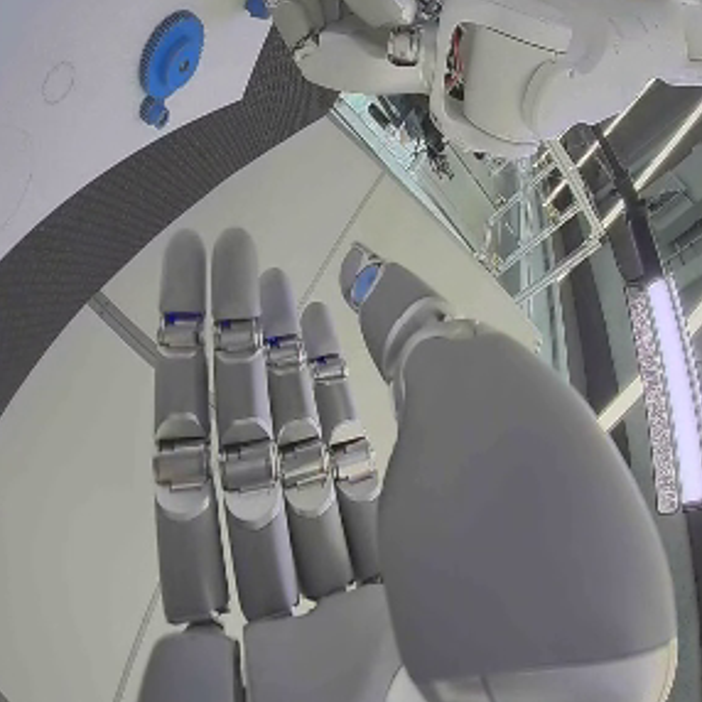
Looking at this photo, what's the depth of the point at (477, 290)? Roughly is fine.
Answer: 1.39m
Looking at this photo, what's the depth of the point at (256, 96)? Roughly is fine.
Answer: 0.43m
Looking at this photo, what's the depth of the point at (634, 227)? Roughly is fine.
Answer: 0.52m
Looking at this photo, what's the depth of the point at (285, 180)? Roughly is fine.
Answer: 1.34m
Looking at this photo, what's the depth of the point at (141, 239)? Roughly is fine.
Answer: 0.40m
